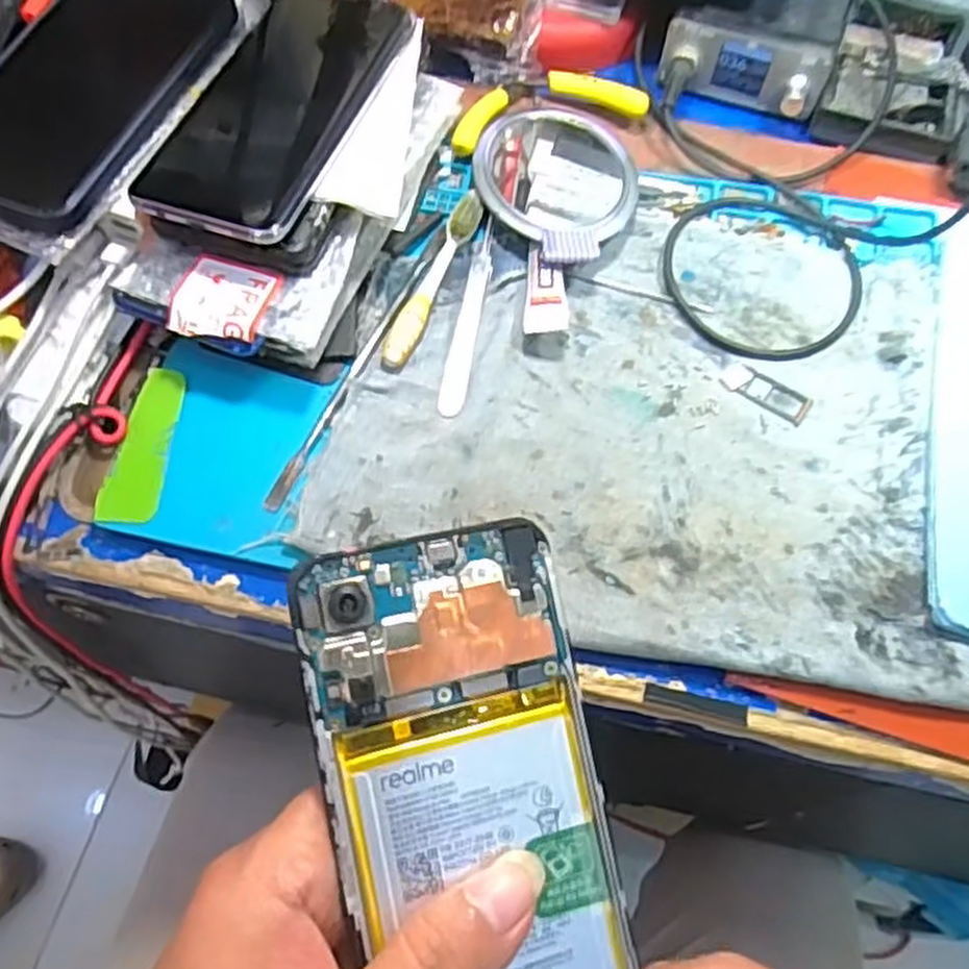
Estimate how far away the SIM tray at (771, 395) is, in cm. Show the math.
Edges: (723, 370), (806, 415)
True span across the view: about 4.3 cm
Span in pixels = sqrt((806 - 723)^2 + (415 - 370)^2) = 94 px
Focal length: about 830 px
Distance from the camera = focal length * true span / span in pixels = 830 * 4.3 / 94 = 38.0 cm
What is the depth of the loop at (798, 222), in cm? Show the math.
Edges: (661, 281), (863, 282)
True span across the view: about 9.6 cm
Span in pixels = sqrt((863 - 661)^2 + (282 - 281)^2) = 202 px
Distance from the camera = focal length * true span / span in pixels = 830 * 9.6 / 202 = 39.4 cm
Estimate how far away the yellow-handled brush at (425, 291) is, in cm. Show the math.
Edges: (478, 196), (386, 369)
True span across the view: about 9.2 cm
Span in pixels = sqrt((478 - 386)^2 + (369 - 196)^2) = 196 px
Distance from the camera = focal length * true span / span in pixels = 830 * 9.2 / 196 = 39.0 cm
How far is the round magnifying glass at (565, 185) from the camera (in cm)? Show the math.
Edges: (472, 179), (638, 179)
True span across the view: about 8.2 cm
Span in pixels = 638 - 472 = 166 px
Distance from the camera = focal length * true span / span in pixels = 830 * 8.2 / 166 = 41.0 cm
